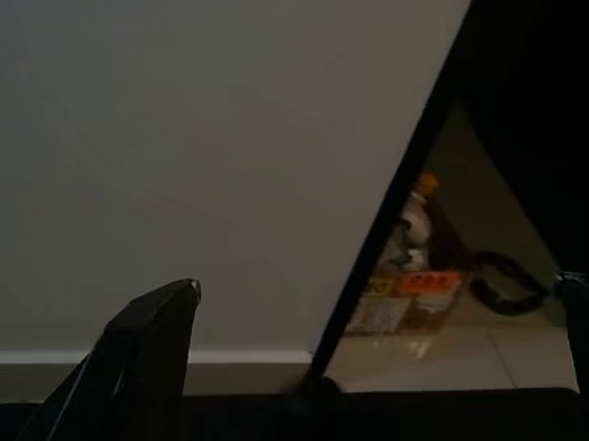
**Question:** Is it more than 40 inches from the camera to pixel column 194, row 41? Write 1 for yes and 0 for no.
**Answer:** 0

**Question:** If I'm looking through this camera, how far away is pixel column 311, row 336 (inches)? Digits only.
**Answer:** 37.3

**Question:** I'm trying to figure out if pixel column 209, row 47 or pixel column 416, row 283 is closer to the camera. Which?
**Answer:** pixel column 209, row 47

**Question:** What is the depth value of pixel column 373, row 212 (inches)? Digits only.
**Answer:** 31.6

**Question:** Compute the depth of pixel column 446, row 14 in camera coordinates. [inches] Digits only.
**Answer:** 24.3

